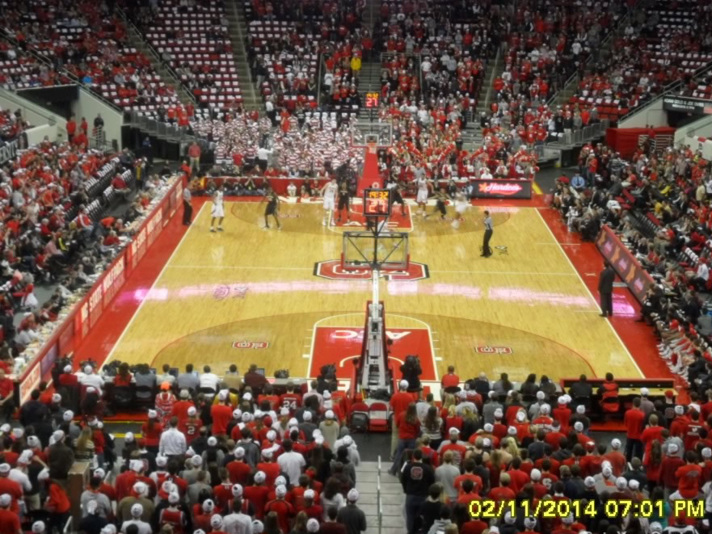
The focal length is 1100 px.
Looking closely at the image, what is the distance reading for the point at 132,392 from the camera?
1962 centimetres

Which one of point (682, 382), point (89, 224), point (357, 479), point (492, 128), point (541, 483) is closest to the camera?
point (541, 483)

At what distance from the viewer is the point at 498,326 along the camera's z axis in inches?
1005

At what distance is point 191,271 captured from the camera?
96.2 ft

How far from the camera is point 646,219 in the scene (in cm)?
3274

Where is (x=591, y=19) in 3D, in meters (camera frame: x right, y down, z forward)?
(10.52, -11.06, 49.42)

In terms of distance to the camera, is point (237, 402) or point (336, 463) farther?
point (237, 402)

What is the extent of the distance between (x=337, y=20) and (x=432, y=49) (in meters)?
4.78

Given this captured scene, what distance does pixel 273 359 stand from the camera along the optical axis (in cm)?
2310

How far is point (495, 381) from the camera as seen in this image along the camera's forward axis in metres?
20.3

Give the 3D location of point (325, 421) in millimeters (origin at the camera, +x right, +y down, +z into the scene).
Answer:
(-440, 2208, 15787)

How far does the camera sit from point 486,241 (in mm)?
31035

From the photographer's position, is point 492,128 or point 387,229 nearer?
point 387,229

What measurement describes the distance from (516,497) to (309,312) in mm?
13757

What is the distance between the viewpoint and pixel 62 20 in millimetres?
46199

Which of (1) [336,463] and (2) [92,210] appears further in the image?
(2) [92,210]

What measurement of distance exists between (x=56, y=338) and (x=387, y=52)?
30.3 m

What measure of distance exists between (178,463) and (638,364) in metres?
12.5

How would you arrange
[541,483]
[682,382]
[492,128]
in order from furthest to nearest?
[492,128] > [682,382] > [541,483]

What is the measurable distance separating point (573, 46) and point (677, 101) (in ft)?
23.1

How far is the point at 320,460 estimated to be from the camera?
552 inches

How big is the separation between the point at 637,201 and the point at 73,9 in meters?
26.1

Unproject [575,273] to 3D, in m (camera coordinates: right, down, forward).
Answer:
(5.93, 0.17, 29.97)
